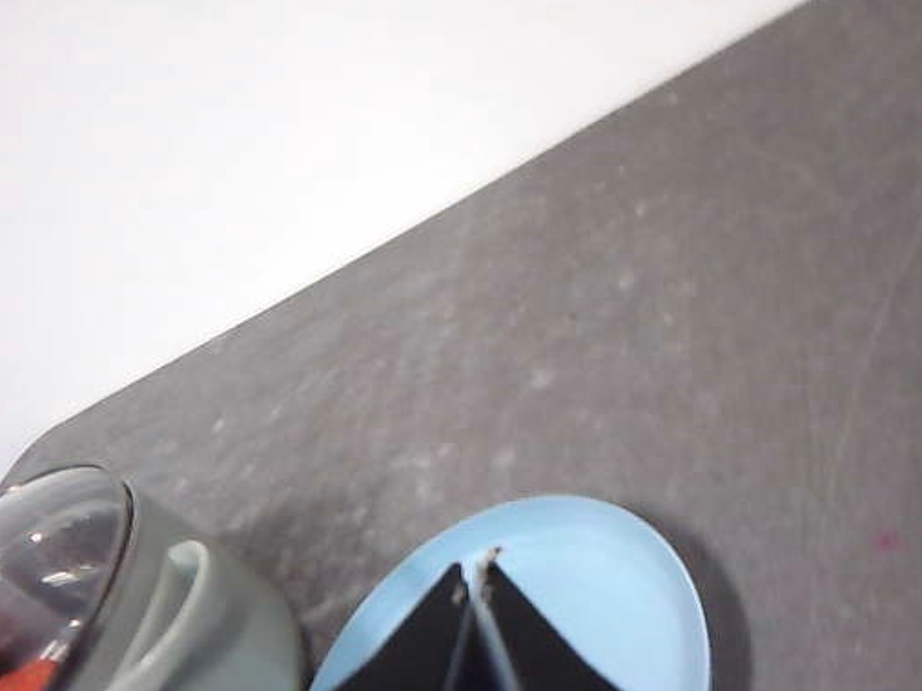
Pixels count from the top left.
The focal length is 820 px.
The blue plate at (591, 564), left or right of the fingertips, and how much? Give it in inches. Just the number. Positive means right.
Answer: +2.2
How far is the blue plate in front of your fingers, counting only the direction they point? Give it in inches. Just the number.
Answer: 8.4
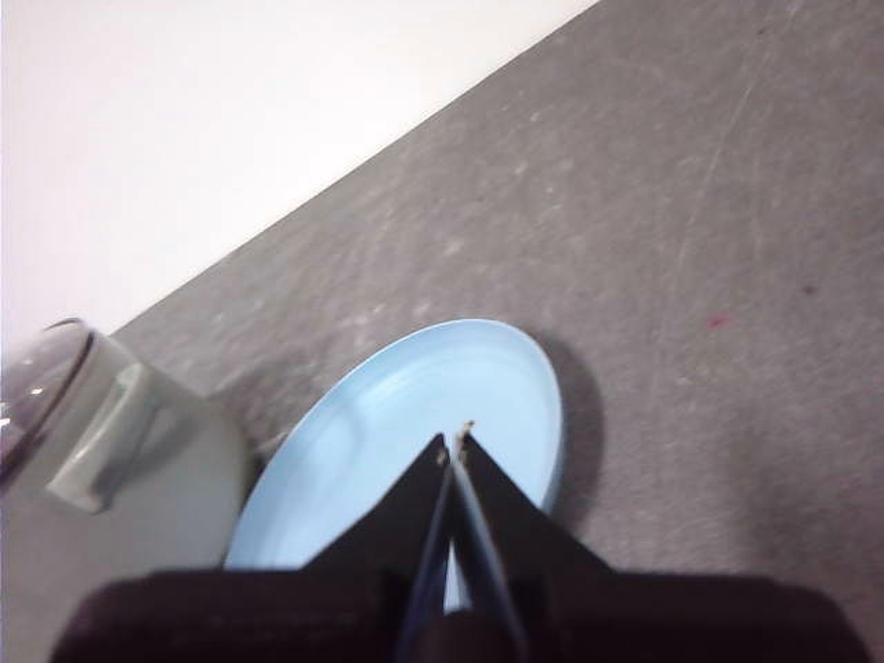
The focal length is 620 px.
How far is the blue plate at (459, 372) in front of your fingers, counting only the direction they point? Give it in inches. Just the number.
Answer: 8.1
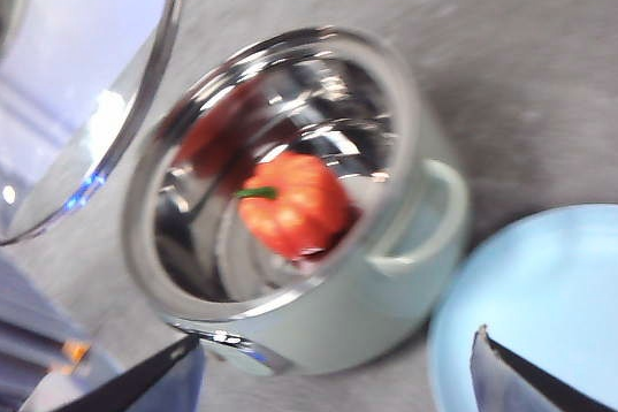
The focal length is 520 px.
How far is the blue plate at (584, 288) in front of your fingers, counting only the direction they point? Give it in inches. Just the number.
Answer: 7.8
